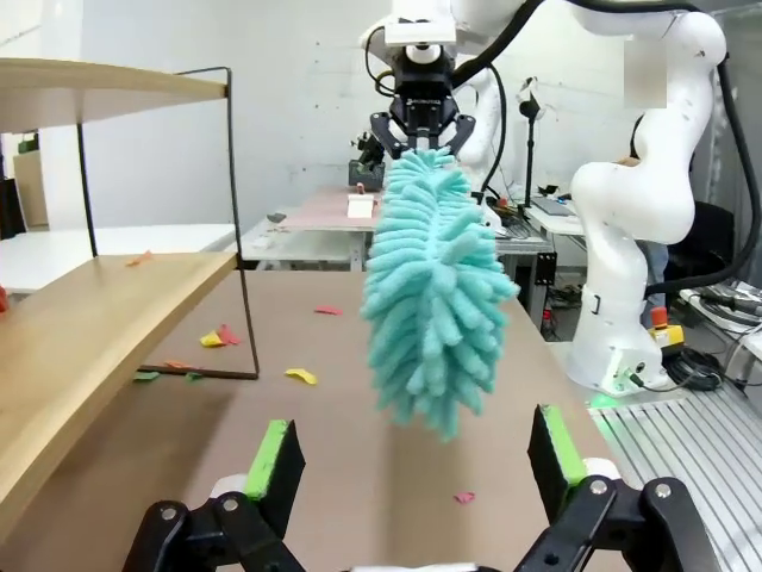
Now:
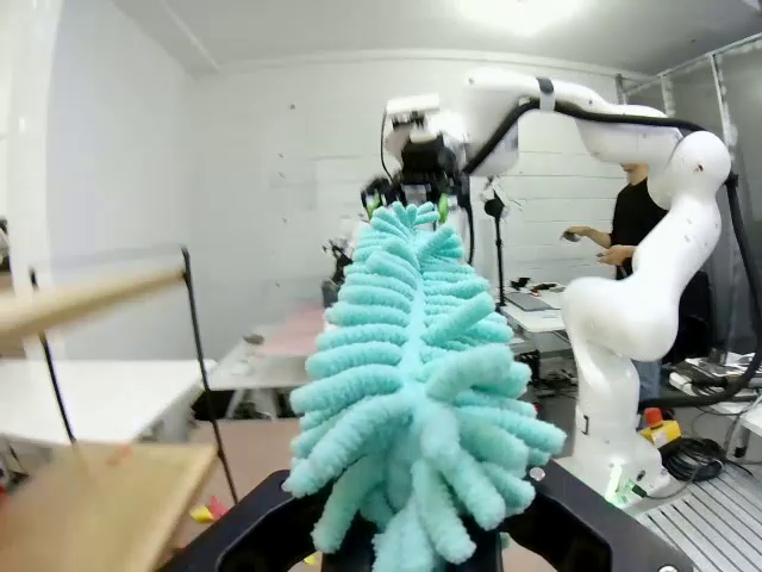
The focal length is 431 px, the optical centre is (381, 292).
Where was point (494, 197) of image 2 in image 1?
[530, 99]
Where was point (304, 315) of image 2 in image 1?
[328, 198]
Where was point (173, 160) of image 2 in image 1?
[207, 42]
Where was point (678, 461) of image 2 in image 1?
[678, 367]
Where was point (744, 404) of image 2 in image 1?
[748, 327]
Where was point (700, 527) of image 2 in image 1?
[692, 432]
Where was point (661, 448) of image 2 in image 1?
[663, 348]
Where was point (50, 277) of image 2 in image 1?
hidden
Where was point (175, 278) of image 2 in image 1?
[218, 87]
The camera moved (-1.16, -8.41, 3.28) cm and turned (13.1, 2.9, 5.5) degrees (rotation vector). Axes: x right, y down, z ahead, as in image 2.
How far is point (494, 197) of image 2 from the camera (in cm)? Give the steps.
Same point in image 1: (530, 99)
Lens distortion: too large to triangulate
Estimated depth: about 211.0 cm
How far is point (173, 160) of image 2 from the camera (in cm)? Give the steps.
Same point in image 1: (207, 42)
Lens distortion: too large to triangulate
Estimated depth: about 278.2 cm
